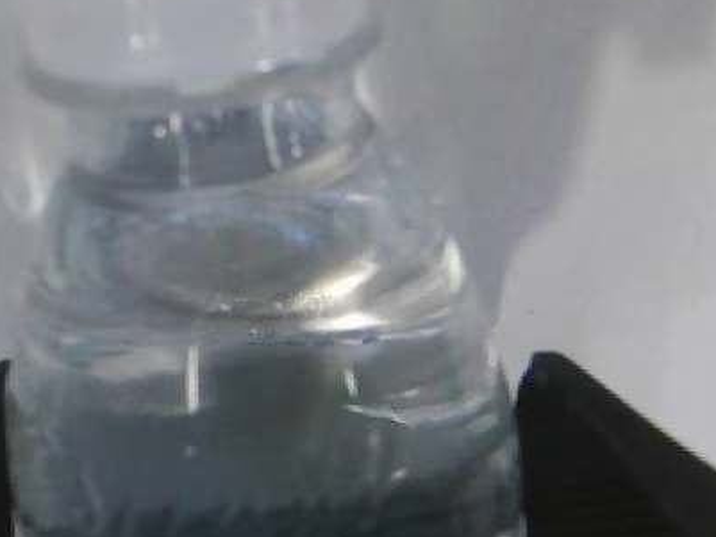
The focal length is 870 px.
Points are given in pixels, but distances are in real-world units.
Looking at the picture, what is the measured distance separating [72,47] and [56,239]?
1.06 inches

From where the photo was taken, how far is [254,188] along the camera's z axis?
0.117 m

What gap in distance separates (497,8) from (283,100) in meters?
0.030

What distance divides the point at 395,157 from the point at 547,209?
0.083 feet

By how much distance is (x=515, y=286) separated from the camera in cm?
13.8

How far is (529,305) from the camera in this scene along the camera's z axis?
141 millimetres

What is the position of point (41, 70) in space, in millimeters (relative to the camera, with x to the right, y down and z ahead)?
(-40, -25, 106)

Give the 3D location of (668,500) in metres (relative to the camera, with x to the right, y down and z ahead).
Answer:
(0.028, 0.021, 0.086)

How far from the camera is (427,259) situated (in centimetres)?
13.0

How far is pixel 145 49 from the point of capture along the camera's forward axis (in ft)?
0.349

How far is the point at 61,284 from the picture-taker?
0.383 feet

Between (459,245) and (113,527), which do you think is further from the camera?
(459,245)

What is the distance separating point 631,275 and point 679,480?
0.183 feet

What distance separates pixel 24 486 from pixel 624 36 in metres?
0.095

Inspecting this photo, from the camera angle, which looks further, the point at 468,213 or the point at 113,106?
the point at 468,213

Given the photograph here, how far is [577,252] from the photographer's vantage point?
13.7 centimetres

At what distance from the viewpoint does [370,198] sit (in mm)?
123

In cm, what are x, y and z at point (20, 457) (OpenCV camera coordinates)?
(-4.0, 2.2, 10.3)

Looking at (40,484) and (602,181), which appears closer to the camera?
(40,484)

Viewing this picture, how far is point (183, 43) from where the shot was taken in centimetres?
10.7
